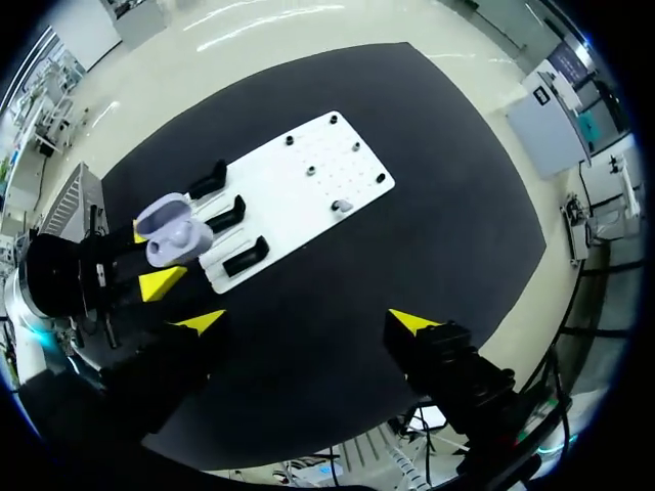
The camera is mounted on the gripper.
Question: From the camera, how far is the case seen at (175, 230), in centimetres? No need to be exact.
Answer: 12 cm.

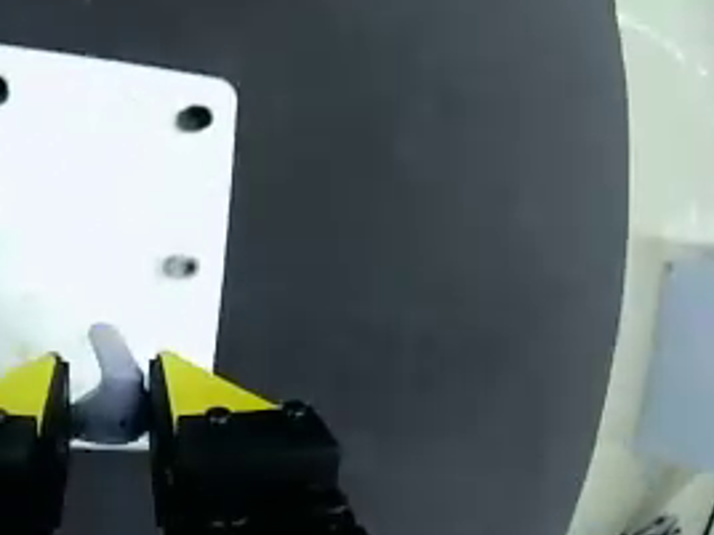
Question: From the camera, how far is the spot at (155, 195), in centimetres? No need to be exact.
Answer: 21 cm.

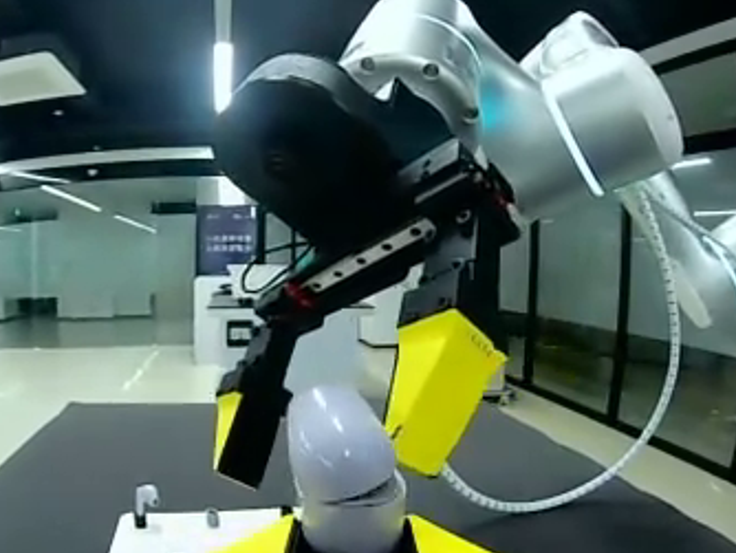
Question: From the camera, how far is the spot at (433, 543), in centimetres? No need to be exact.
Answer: 9 cm.

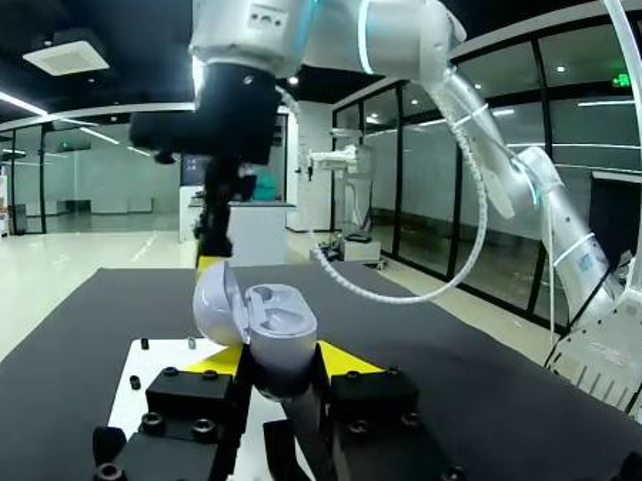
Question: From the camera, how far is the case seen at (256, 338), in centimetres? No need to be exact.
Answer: 10 cm.

